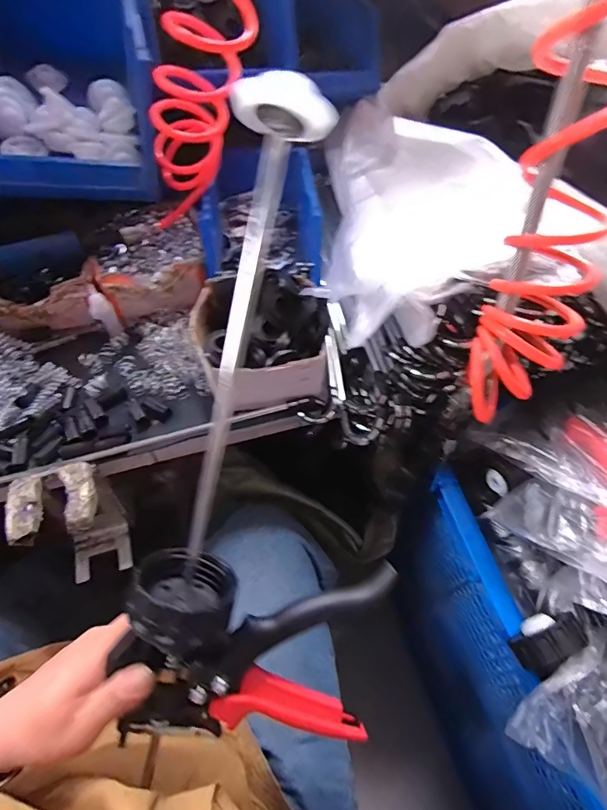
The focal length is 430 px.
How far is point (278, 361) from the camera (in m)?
0.47
